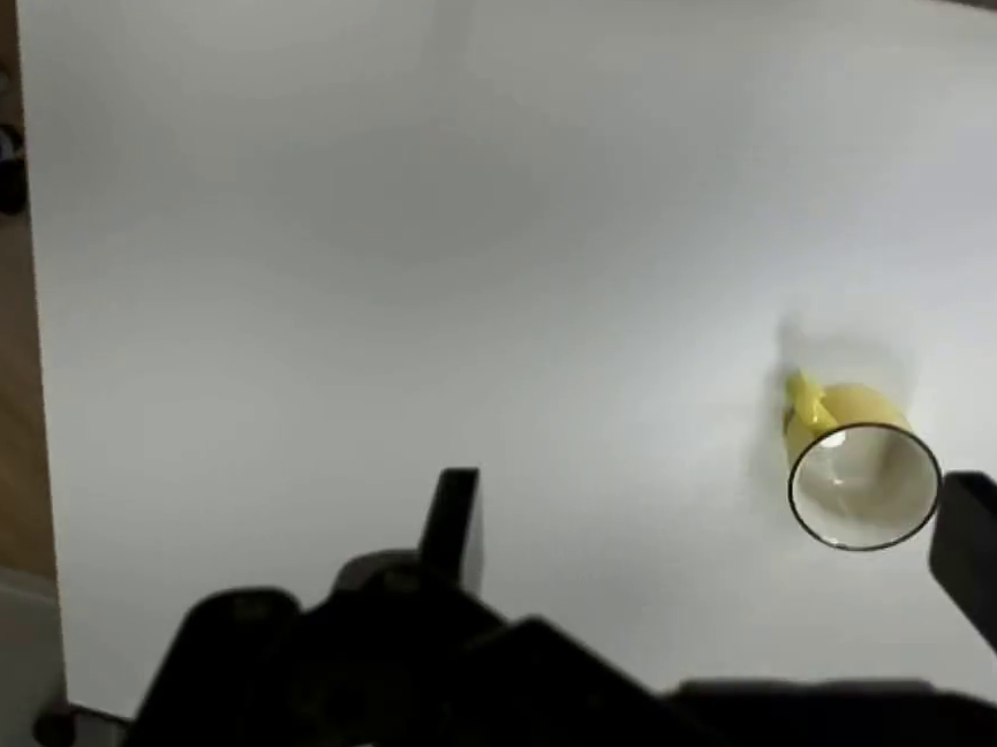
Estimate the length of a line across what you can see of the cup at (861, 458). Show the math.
Real size ≈ 11.1 cm
Edge pixels: (856, 550), (865, 386)
Size in the image = √((865 − 856)² + (550 − 386)²) = 164 px
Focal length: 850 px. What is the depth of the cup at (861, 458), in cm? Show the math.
Depth = focal length × real size ÷ size in the image = 850 × 11.1 ÷ 164 = 57.5 cm
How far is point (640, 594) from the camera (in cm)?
70.3
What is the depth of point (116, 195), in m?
0.63
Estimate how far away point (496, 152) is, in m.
0.57
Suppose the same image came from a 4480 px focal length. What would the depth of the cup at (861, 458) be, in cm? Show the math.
Depth = focal length × real size ÷ size in the image = 4480 × 11.1 ÷ 164 = 303.2 cm
